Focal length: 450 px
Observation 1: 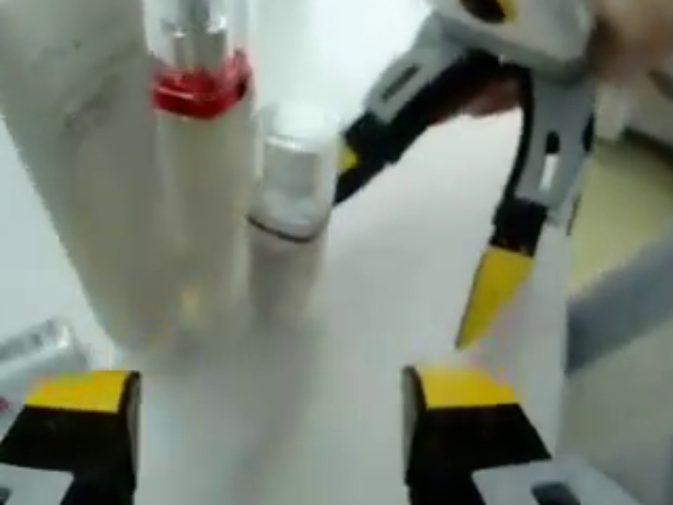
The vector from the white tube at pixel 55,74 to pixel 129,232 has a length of 6.2 centimeters.
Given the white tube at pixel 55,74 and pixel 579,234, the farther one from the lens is pixel 579,234.
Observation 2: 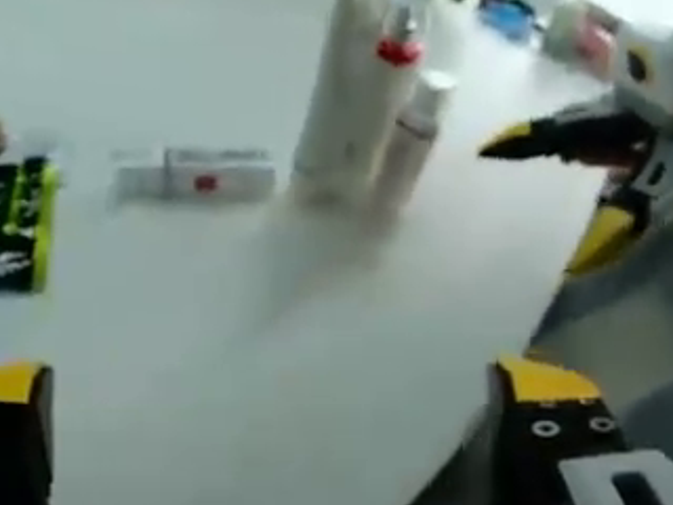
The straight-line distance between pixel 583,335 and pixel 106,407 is 34.7 centimeters.
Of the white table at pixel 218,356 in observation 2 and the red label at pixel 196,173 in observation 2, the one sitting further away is the red label.
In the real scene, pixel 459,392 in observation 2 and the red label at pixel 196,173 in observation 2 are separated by 23.7 centimeters, point to point.
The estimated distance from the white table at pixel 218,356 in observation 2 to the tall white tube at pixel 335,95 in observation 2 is 18.2 centimeters.
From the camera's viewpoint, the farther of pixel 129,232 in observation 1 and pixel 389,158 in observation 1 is pixel 389,158 in observation 1.
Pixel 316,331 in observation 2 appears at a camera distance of 27.9 centimeters.
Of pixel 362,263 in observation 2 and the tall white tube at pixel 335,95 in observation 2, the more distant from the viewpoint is pixel 362,263 in observation 2.
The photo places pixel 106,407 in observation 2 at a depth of 20.2 centimeters.
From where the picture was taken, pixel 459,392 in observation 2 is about 27.7 centimeters away.
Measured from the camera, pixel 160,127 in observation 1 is 14.2 centimeters away.
